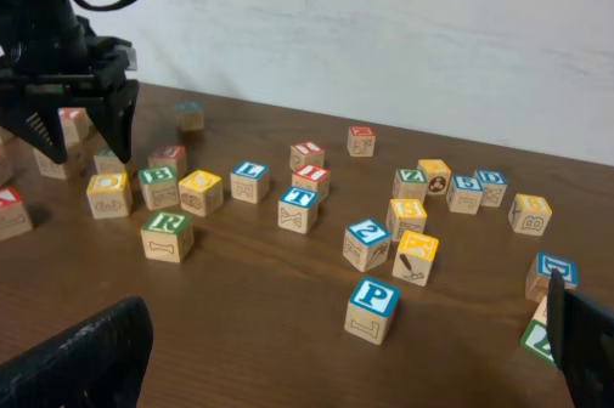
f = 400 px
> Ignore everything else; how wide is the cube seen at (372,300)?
~30 millimeters.
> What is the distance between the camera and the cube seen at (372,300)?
~275 millimeters.
